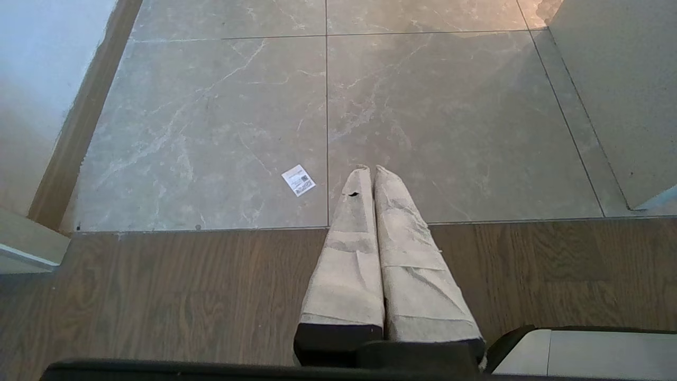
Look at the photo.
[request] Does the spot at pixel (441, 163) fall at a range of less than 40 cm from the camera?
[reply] No.
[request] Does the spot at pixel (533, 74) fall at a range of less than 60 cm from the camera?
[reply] No.
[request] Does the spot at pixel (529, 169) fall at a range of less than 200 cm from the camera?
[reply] Yes.
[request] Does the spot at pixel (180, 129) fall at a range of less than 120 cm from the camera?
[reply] Yes.
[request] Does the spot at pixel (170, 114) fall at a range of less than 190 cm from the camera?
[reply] Yes.
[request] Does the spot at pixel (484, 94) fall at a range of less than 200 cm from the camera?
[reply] Yes.
